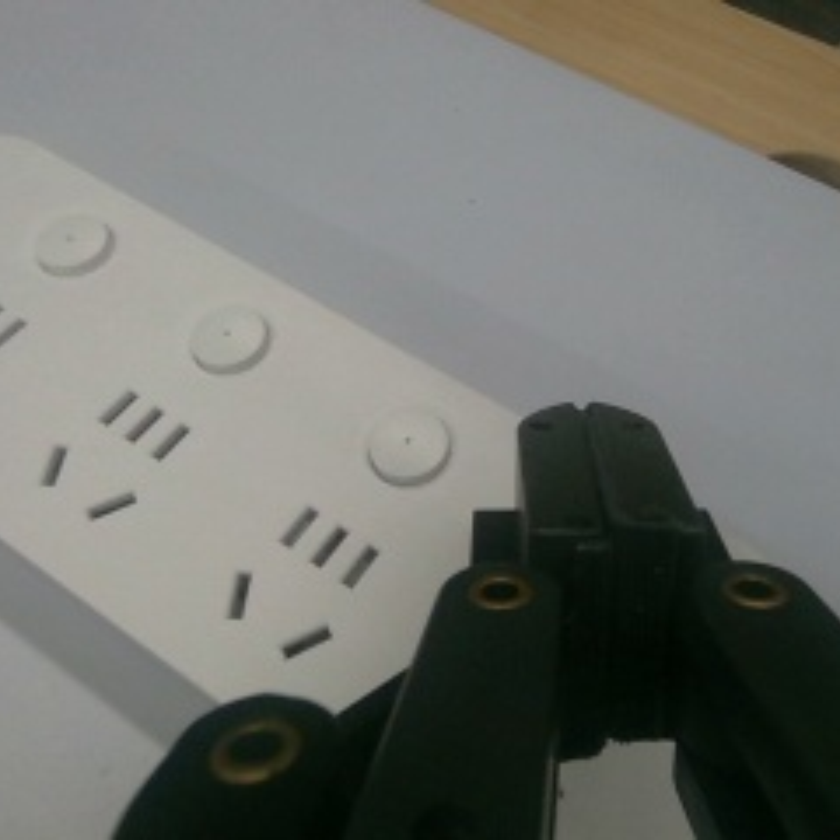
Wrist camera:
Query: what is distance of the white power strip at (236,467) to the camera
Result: 13.0 cm.
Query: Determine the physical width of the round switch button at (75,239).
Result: 1.5 cm.
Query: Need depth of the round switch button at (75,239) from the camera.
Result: 15.2 cm.
